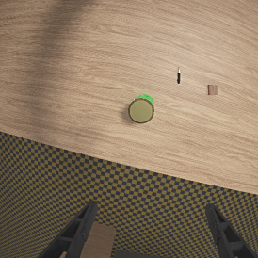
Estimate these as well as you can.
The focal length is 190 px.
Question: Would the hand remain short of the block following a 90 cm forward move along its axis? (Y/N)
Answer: N

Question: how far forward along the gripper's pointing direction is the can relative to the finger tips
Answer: 27.1 cm

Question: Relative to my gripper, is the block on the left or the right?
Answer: right

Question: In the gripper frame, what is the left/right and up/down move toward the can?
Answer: left by 2.4 cm / up by 1.7 cm

